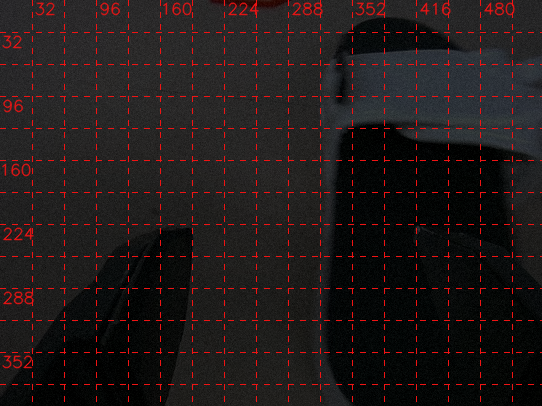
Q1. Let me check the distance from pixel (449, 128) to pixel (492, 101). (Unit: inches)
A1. Approx. 1.1 in

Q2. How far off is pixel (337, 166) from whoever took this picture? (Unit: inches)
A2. Approx. 6.8 in

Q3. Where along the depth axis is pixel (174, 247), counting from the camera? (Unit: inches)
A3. Approx. 3.1 in

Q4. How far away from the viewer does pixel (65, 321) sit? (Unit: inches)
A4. Approx. 2.3 in

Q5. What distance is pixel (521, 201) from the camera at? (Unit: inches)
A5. Approx. 6.8 in

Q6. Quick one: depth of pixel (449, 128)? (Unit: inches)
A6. Approx. 6.6 in

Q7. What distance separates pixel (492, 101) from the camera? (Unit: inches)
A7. Approx. 6.7 in

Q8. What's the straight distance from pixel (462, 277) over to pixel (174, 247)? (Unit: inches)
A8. Approx. 2.7 in

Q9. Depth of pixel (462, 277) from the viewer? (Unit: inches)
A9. Approx. 3.0 in

